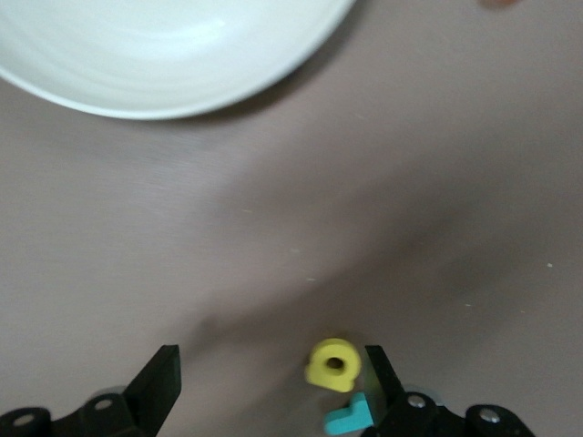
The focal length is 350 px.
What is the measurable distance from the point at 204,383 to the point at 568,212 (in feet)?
0.699

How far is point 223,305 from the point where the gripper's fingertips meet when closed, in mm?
38

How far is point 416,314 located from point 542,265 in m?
0.072

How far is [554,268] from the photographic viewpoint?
0.187 m

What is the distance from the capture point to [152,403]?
0.405 feet

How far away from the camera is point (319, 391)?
19.2 centimetres

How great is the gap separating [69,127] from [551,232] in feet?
0.825

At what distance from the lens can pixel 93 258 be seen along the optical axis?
179 millimetres

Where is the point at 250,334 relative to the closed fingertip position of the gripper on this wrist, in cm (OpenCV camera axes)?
(-1.3, -0.3, 2.2)

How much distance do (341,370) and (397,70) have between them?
6.17 inches

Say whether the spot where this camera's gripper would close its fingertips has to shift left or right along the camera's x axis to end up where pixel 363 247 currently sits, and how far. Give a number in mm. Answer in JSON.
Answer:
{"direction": "right", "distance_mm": 46}

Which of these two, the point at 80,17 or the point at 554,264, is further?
the point at 554,264

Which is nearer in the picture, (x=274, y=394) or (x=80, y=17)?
(x=80, y=17)

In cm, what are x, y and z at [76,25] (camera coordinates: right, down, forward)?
(-9.8, -9.0, 15.9)

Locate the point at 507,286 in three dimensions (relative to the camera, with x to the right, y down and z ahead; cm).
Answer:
(11.4, 3.4, 18.7)

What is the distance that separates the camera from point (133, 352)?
0.608ft

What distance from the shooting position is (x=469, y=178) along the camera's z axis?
0.589 ft

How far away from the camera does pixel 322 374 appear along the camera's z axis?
0.185 m

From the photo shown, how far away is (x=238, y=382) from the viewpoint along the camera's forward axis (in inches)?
7.45

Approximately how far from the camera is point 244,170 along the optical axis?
176 mm

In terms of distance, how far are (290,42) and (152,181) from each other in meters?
0.093

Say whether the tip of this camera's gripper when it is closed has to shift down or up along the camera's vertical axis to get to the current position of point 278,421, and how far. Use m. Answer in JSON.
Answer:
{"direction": "down", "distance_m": 0.048}

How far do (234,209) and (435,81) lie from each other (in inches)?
4.65

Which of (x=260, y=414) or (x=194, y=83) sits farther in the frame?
(x=260, y=414)

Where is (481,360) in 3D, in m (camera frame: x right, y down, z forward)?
(0.103, 0.075, 0.192)
